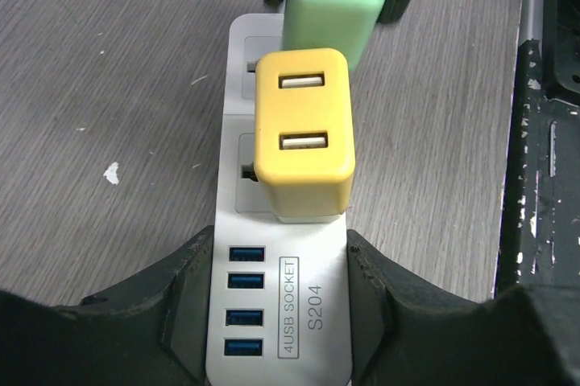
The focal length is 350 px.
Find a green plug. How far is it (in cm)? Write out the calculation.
Position in the image: (325, 23)
Opposite edges: (282, 35), (370, 35)
Size in the image = 370 - 282 = 88 px
True size ≈ 2.5 cm
Depth = focal length · true size / size in the image = 350 · 2.5 / 88 = 9.9 cm
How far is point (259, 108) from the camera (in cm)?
9.3
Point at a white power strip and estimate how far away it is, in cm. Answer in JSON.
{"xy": [278, 343], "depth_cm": 11.4}
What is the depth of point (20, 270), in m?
0.14
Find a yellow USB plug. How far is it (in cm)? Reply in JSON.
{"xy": [304, 156], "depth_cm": 8.8}
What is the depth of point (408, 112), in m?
0.20
